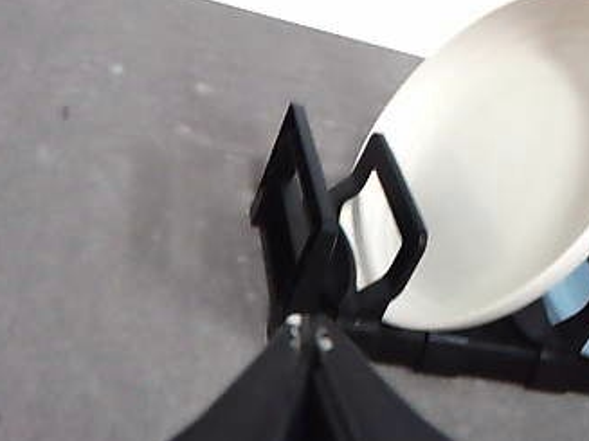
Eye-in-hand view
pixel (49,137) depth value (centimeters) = 49.4
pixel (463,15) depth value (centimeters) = 82.5
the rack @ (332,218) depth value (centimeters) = 37.2
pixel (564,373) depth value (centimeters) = 44.8
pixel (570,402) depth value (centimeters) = 45.3
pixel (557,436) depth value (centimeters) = 42.6
